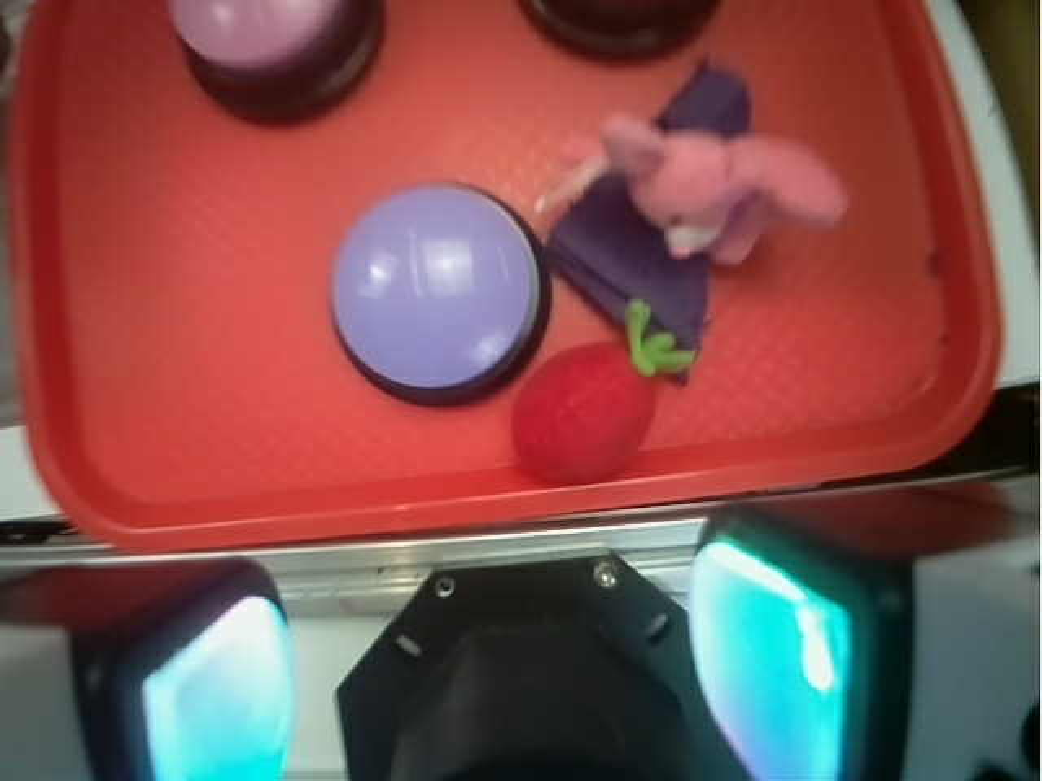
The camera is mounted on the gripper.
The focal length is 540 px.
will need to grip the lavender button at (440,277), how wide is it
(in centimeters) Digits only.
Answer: 7.7
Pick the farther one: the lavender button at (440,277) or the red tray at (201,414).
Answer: red tray
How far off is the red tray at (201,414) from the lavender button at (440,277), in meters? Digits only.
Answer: 0.121
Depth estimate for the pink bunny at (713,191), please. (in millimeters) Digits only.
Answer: 169
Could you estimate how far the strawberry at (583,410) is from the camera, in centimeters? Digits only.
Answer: 17.6
